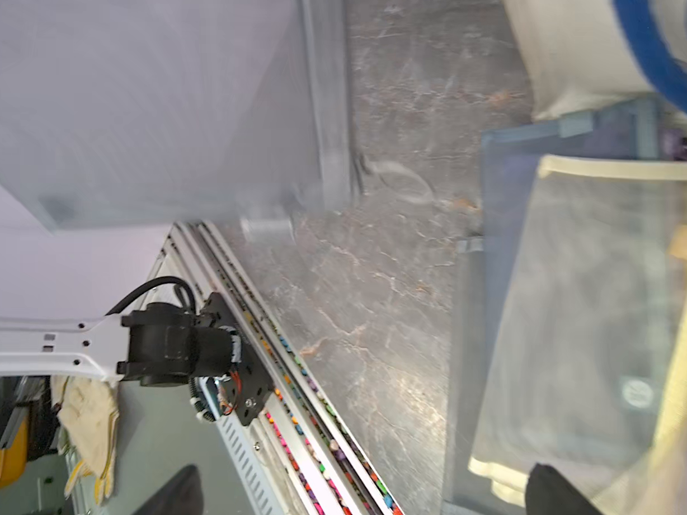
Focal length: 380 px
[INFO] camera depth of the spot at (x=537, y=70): 25.4cm
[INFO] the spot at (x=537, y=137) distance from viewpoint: 28.4cm
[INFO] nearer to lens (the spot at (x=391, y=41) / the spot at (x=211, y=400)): The spot at (x=391, y=41)
